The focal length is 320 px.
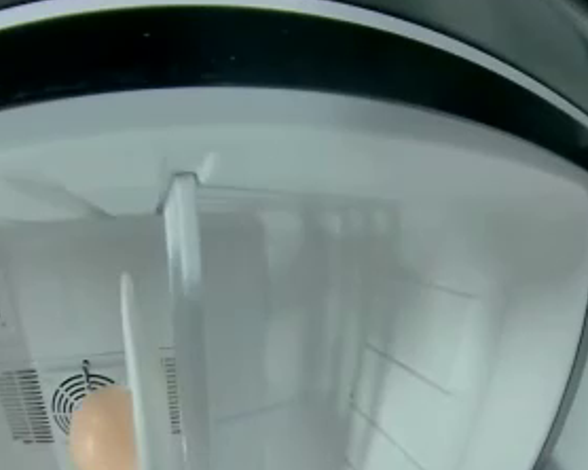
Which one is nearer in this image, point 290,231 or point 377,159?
point 377,159

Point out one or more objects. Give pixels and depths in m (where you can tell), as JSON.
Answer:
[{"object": "tan-food plate", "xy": [127, 371]}, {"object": "tan food", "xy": [102, 435], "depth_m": 0.092}]

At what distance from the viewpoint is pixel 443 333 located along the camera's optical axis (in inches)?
8.33

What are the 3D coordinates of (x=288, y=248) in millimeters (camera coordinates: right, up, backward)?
(-5, -12, -302)

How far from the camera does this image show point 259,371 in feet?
0.971

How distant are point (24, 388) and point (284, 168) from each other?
0.300m

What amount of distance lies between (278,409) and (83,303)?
226 millimetres

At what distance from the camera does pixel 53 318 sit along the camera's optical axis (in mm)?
213

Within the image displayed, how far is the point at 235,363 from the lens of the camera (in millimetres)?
285

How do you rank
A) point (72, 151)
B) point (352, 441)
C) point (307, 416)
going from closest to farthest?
point (72, 151)
point (352, 441)
point (307, 416)

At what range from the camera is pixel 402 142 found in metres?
0.091

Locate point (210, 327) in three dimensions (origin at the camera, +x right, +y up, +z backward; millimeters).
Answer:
(-72, -81, -273)

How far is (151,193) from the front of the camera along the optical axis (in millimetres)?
121

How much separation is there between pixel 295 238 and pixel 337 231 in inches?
1.57

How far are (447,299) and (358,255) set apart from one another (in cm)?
9.4

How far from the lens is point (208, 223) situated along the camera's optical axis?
27.0 centimetres

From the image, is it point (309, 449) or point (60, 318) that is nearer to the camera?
point (60, 318)

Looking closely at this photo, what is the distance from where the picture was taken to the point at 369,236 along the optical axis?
0.280 metres
